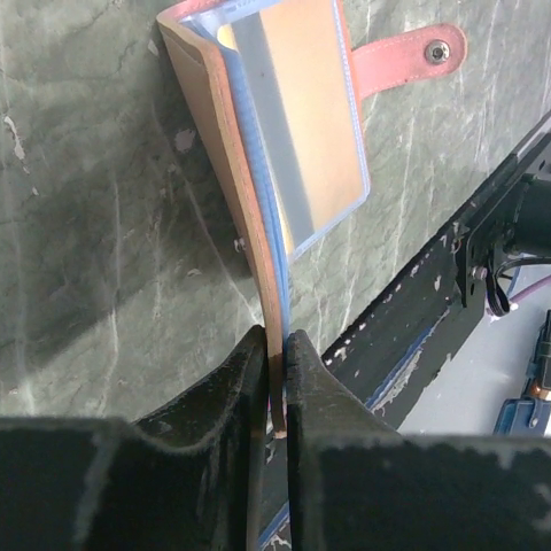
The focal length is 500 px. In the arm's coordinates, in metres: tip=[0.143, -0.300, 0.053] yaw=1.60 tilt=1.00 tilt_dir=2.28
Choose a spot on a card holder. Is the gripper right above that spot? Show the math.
Card holder: pixel (421, 54)
Spot straight below the gripper: (179, 298)
Gap right in the picture ≈ 0.110 m
Gap up in the picture ≈ 0.089 m
Picture right, in the arm's axes = (cos(yaw), sin(yaw)) = (cos(1.60), sin(1.60)) = (-0.029, 1.000)
Picture up, in the arm's axes = (-sin(yaw), cos(yaw)) = (-1.000, -0.029)
Move = gap right · picture right + gap up · picture up = 0.110 · (-0.029, 1.000) + 0.089 · (-1.000, -0.029) = (-0.092, 0.107) m
New position = tip + move = (0.143, -0.300) + (-0.092, 0.107) = (0.051, -0.193) m
Distance to move = √((-0.092)² + 0.107²) = 0.141 m
Lined up (within 0.02 m)? 0.141 ≥ 0.02, so no
